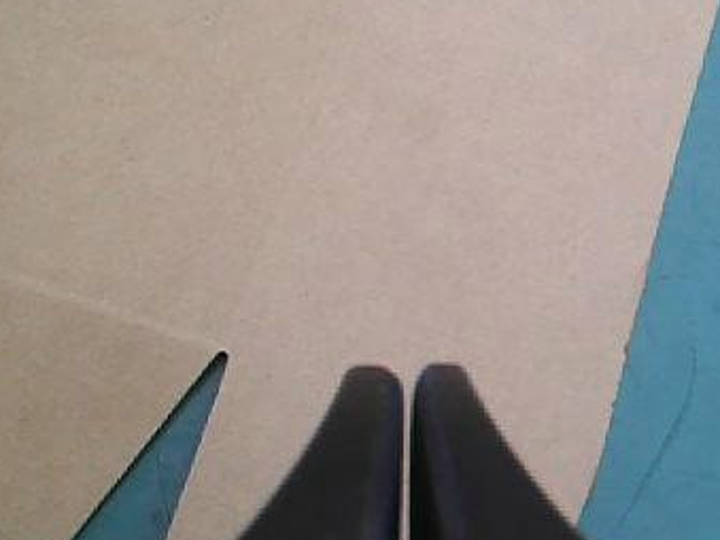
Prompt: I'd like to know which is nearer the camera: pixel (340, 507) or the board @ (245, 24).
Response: pixel (340, 507)

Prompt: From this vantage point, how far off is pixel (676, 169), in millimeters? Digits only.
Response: 249

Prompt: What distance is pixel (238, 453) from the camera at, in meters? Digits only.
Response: 0.224

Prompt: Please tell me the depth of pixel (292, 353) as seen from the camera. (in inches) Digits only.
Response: 9.1

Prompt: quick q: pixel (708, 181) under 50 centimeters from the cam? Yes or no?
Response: yes

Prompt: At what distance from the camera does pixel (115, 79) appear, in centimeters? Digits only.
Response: 25.1

